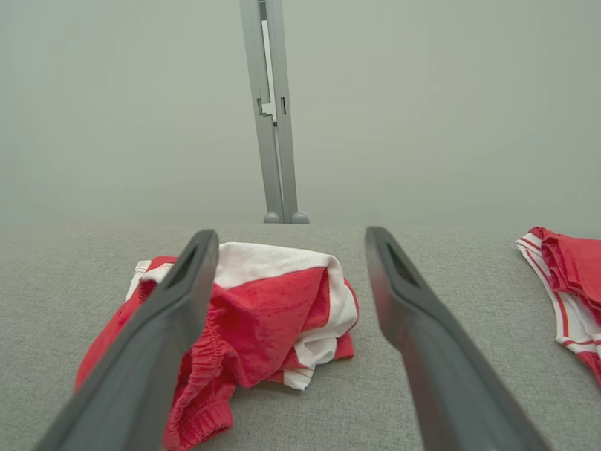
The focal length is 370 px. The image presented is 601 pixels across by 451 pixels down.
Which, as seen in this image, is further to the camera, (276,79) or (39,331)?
(276,79)

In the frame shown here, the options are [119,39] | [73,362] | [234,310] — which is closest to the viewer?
[234,310]

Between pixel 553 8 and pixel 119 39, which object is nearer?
pixel 553 8

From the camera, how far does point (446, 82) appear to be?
0.69m

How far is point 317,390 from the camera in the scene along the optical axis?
0.27 metres

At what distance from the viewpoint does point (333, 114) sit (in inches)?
29.70

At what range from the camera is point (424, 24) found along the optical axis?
2.152 ft

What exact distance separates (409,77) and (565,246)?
465mm

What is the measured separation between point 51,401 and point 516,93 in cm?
80.6

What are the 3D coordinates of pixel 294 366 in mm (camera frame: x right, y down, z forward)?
(-4, 98, 260)

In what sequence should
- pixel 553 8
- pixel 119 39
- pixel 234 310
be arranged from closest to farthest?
1. pixel 234 310
2. pixel 553 8
3. pixel 119 39

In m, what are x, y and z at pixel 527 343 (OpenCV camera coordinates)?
(0.174, 0.091, 0.296)

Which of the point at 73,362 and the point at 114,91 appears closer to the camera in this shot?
the point at 73,362

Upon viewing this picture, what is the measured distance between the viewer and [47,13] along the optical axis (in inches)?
29.63

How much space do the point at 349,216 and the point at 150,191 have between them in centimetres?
50.2

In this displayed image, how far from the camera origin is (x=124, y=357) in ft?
0.22

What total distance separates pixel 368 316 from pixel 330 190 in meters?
0.53

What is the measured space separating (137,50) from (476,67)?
68.4cm

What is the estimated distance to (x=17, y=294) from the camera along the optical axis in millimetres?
399

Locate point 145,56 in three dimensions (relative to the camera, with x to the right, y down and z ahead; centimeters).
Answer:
(-33.4, -36.7, 76.2)

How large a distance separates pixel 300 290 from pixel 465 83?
62.2cm

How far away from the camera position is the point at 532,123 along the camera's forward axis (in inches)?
27.54

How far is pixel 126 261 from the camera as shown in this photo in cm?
44.7
